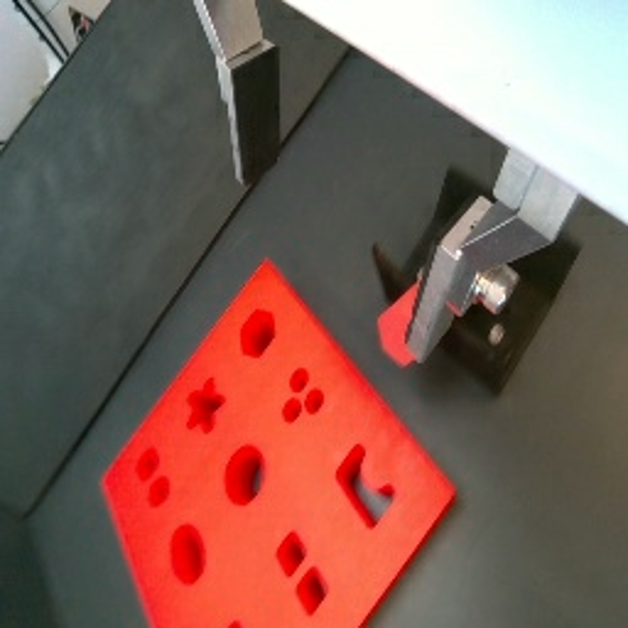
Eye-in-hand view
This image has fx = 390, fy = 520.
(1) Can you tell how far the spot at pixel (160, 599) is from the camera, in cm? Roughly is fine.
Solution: 32 cm
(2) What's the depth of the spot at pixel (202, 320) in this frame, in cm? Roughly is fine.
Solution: 45 cm
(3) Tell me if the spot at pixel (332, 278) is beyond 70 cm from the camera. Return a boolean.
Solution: false
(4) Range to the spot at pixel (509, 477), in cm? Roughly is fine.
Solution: 30 cm
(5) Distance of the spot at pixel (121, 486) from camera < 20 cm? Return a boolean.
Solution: false
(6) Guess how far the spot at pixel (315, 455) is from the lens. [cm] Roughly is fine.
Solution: 31 cm
